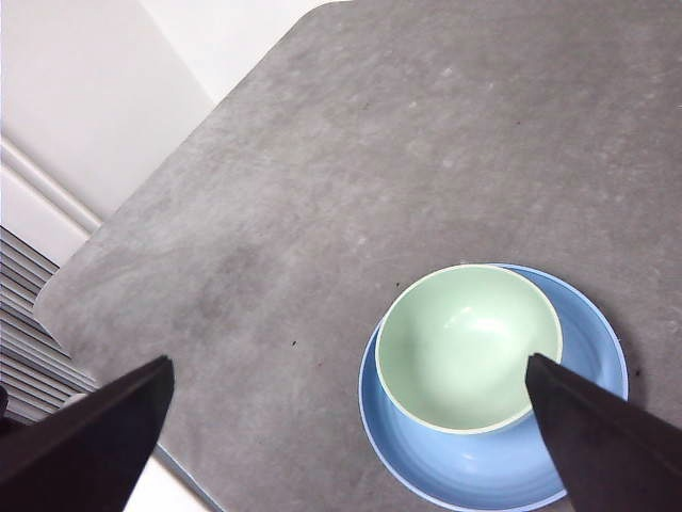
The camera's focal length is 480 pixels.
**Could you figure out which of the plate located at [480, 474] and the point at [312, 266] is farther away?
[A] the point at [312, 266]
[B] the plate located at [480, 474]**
[A] the point at [312, 266]

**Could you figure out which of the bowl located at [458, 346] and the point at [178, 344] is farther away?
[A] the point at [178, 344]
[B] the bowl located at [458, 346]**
[A] the point at [178, 344]

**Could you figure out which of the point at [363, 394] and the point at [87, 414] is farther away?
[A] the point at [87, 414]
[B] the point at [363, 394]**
[B] the point at [363, 394]

